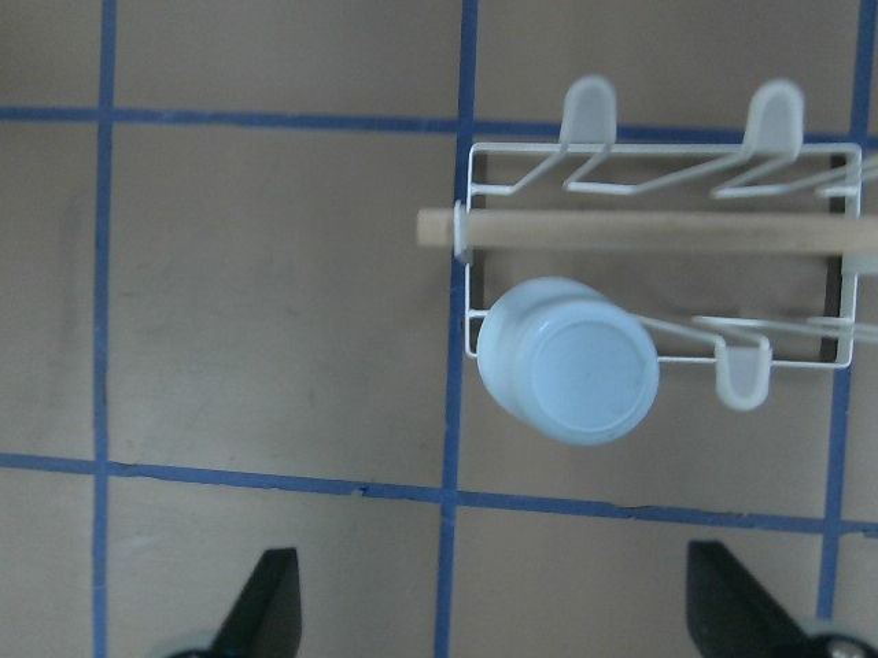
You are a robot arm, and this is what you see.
offset from gripper axis to the wooden rod: Right 0.3in, then up 3.4in
distance from camera to the wooden rod: 9.0in
